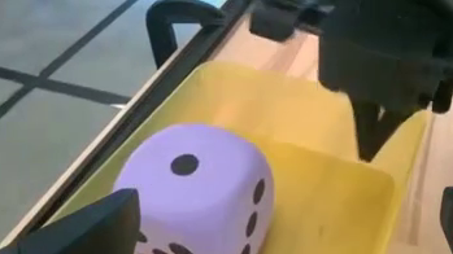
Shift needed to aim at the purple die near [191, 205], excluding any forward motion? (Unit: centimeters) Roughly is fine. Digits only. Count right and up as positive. [-5, -6]
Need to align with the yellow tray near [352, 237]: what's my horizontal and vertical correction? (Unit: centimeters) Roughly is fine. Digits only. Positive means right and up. [6, -12]
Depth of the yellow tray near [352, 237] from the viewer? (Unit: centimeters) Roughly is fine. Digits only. 30
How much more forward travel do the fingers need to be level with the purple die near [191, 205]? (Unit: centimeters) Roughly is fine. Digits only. 11
